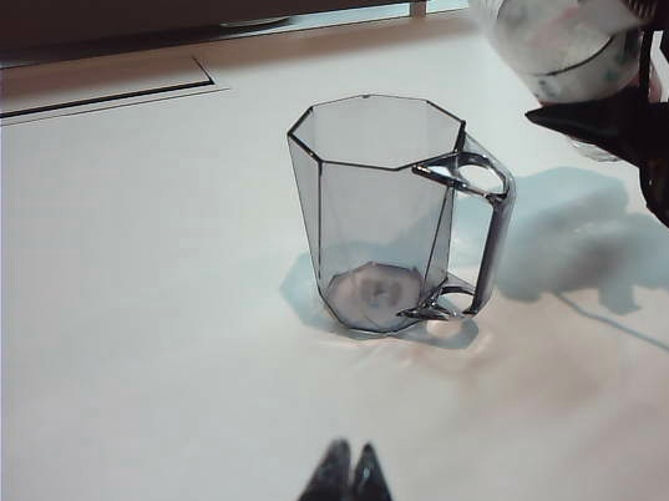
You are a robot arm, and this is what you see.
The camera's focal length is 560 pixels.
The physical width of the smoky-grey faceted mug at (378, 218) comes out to 100 mm.
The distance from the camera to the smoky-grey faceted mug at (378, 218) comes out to 250 mm.
